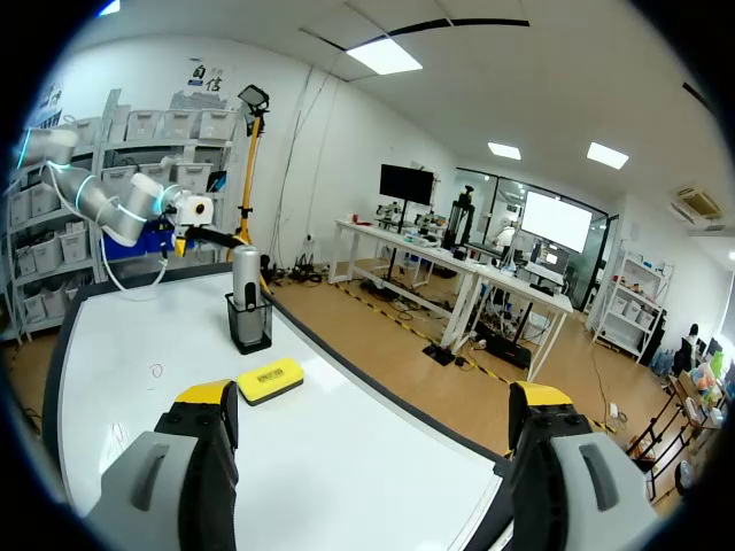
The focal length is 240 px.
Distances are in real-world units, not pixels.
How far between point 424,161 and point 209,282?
460.1 centimetres

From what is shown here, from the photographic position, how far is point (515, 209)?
4721 mm

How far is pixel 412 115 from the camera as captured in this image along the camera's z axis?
340.2cm

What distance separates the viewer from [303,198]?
2738 millimetres

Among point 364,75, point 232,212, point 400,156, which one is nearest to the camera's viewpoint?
point 232,212

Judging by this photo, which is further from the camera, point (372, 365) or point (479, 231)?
point (479, 231)

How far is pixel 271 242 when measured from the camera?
262.9 centimetres

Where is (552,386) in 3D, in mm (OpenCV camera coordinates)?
(1590, 932, 1556)

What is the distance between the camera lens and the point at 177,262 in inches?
60.09

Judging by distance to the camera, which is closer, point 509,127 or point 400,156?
point 509,127

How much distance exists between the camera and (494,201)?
494.8 centimetres

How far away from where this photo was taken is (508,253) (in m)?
2.46

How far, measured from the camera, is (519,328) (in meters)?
1.98

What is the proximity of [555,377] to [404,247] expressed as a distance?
190.9cm

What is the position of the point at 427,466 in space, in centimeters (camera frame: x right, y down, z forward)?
(7.5, 25.5, 25.5)

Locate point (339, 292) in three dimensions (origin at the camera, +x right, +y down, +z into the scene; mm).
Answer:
(-376, 123, 2667)

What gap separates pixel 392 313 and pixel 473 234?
159.14 inches

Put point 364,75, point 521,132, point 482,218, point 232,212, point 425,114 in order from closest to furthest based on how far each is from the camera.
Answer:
point 232,212
point 364,75
point 521,132
point 425,114
point 482,218

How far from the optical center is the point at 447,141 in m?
4.32

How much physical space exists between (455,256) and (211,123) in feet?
7.12

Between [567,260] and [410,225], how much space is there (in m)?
1.91

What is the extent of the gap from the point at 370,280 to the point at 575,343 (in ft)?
10.01

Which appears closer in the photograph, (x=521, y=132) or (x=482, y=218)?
(x=521, y=132)
